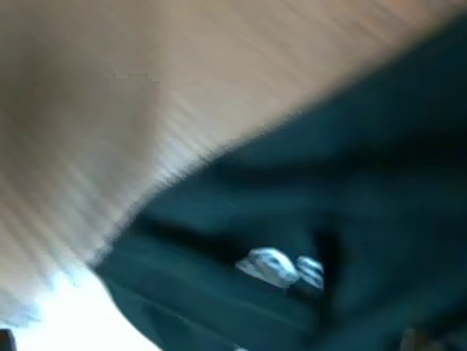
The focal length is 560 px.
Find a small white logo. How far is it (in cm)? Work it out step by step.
Position in the image: (265, 264)
Opposite edges: (242, 259), (323, 279)
Size in the image = sqrt((323 - 242)**2 + (279 - 259)**2) = 83 px
Actual size ~ 3.2 cm
Distance from the camera = focal length * actual size / size in the image = 560 * 3.2 / 83 = 21.6 cm
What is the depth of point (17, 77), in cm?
24.7
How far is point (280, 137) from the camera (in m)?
0.220
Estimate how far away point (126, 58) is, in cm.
23.6
